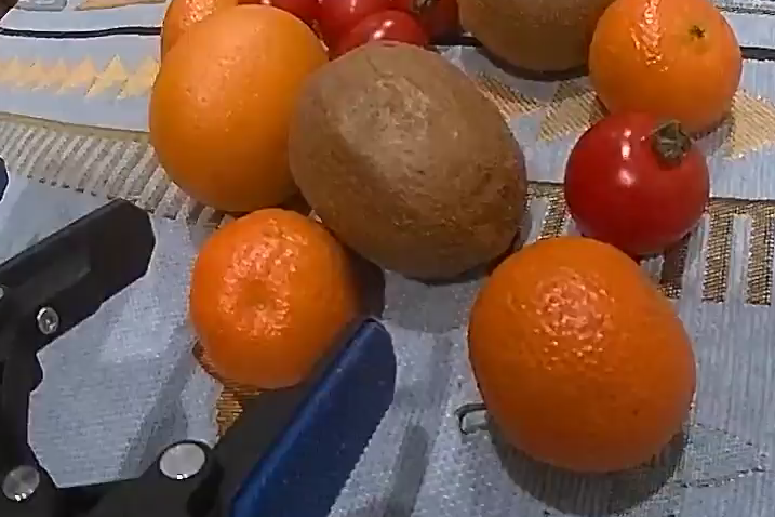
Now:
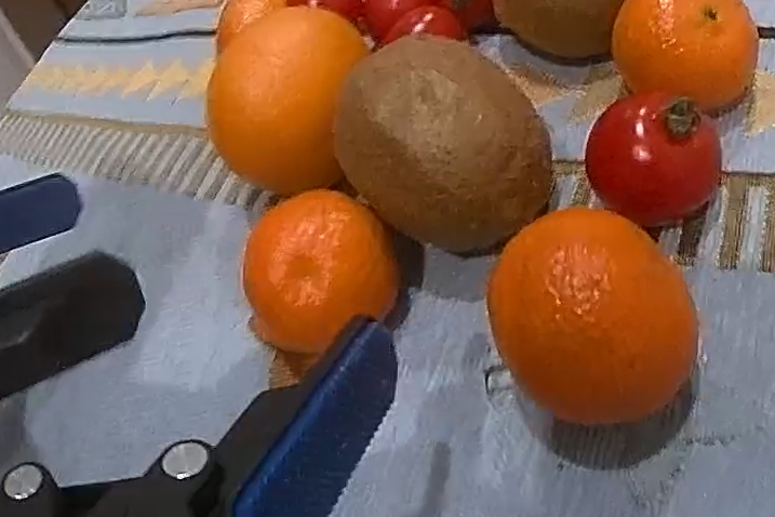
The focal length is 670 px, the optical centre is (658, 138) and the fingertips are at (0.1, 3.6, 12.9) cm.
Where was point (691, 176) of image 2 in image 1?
[679, 202]
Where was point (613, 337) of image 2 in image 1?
[615, 378]
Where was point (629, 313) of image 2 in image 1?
[632, 352]
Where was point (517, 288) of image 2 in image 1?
[505, 320]
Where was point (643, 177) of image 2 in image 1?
[628, 203]
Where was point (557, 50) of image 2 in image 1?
[525, 63]
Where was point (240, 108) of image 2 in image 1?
[187, 113]
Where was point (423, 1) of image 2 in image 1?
[382, 6]
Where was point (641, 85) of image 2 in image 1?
[621, 104]
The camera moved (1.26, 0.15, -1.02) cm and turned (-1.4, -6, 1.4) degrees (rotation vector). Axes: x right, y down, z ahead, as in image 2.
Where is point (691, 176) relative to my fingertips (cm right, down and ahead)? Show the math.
Same point in image 1: (679, 202)
Lens distortion: small
With the camera's turn undone = (679, 202) rotated by (1.4, 6, -1.4) degrees = (751, 185)
Disparity in x = 751 - 691 = 60 px
Pixels from centre = 751 - 658 = 93 px
Depth = (focal length × move right - pixels from centre × move ahead) / disparity = (670 × 1.26 - 93 × (-1.02)) / 60 = (844.2 - (-94.86)) / 60 = 939.06 / 60 = 15.7 cm
Right of the camera = (x - centre x) × depth / focal length = (691 - 658) × 15.7 / 670 = 0.8 cm
Down from the camera = (y - centre y) × depth / focal length = (176 - 138) × 15.7 / 670 = 0.9 cm
Offset = (right, down, depth) - fingertips = (0.8, 0.9, 15.7) - (0.1, 3.6, 12.9) = (0.7, -2.7, 2.8) cm
Between the fingers? no
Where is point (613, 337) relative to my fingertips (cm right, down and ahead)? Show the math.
Same point in image 1: (615, 378)
Lens distortion: small
With the camera's turn undone = (615, 378) rotated by (1.4, 6, -1.4) degrees = (691, 360)
Disparity in x = 691 - 613 = 78 px
Pixels from centre = 691 - 658 = 33 px
Depth = (focal length × move right - pixels from centre × move ahead) / disparity = (670 × 1.26 - 33 × (-1.02)) / 78 = (844.2 - (-33.66)) / 78 = 877.86 / 78 = 11.3 cm
Right of the camera = (x - centre x) × depth / focal length = (613 - 658) × 11.3 / 670 = -0.8 cm
Down from the camera = (y - centre y) × depth / focal length = (337 - 138) × 11.3 / 670 = 3.4 cm
Offset = (right, down, depth) - fingertips = (-0.8, 3.4, 11.3) - (0.1, 3.6, 12.9) = (-0.9, -0.2, -1.6) cm
Between the fingers? yes
